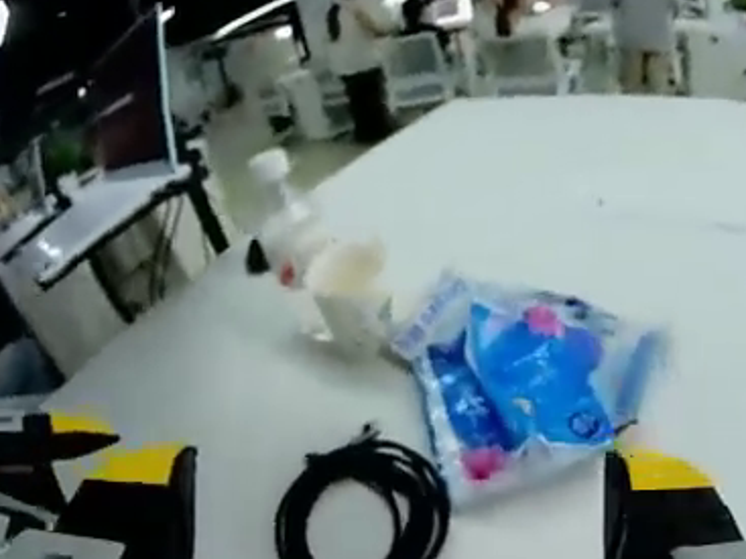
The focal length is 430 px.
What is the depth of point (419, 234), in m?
0.535
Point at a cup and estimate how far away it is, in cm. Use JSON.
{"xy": [350, 295], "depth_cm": 32.3}
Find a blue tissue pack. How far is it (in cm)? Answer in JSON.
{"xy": [529, 377], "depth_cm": 26.2}
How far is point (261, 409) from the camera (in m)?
0.337
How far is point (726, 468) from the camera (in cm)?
17.9
